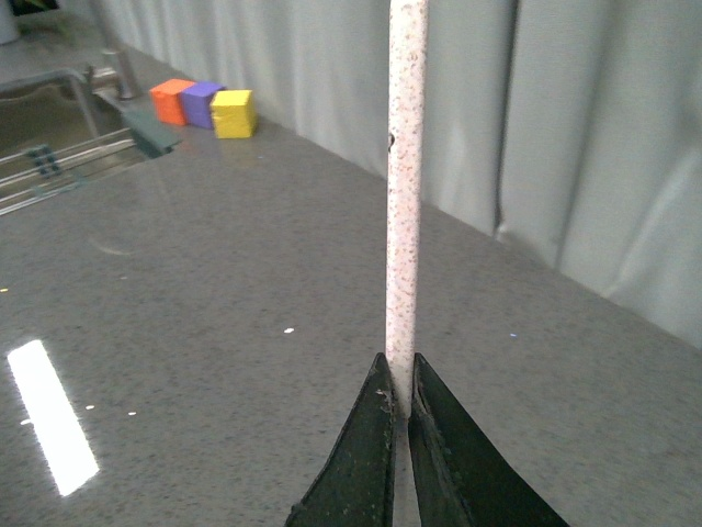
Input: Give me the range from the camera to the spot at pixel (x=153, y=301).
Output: about 49 centimeters
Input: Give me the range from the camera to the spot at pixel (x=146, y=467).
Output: about 35 centimeters
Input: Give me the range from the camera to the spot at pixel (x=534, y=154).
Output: about 43 centimeters
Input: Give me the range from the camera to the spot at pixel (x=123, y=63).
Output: about 87 centimeters
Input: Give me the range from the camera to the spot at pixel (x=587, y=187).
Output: about 45 centimeters
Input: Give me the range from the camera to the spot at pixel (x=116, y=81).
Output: about 89 centimeters
